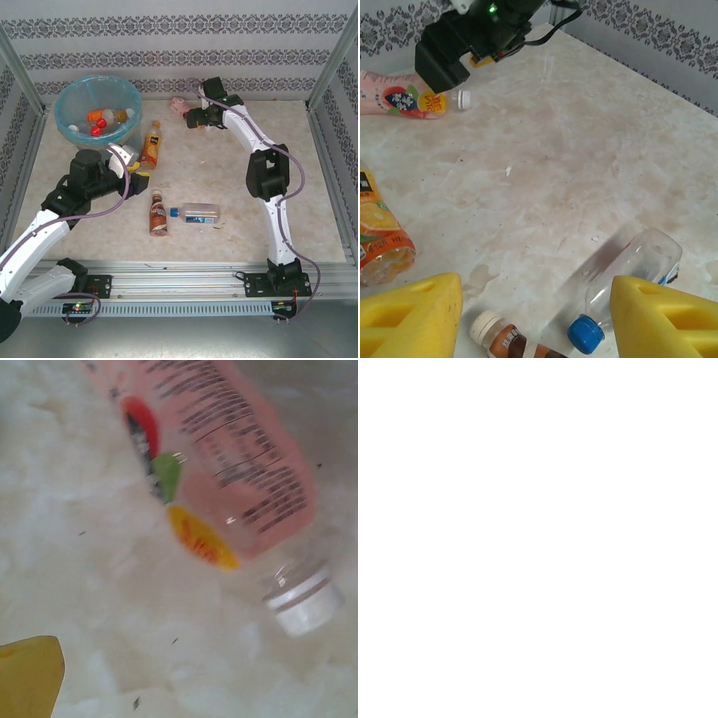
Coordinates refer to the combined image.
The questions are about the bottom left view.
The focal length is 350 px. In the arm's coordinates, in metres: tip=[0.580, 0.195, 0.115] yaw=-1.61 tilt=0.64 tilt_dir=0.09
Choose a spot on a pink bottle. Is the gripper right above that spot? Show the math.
Pink bottle: at (220, 458)
Spot straight below the gripper: (237, 619)
Gap right in the image: about -0.003 m
Gap up in the image: about 0.068 m
Image right, in the arm's axes = (cos(yaw), sin(yaw)) = (cos(-1.61), sin(-1.61)) = (-0.039, -0.999)
Image up, in the arm's axes = (-sin(yaw), cos(yaw)) = (0.999, -0.039)
Move = gap right * image right + gap up * image up = -0.003 * (-0.039, -0.999) + 0.068 * (0.999, -0.039) = (0.068, 0.000) m
New position = tip + move = (0.580, 0.195) + (0.068, 0.000) = (0.648, 0.195) m
Distance to move = sqrt(0.068^2 + 0.000^2) = 0.068 m
Lined up (within 0.02 m)? 0.068 >= 0.02, so no
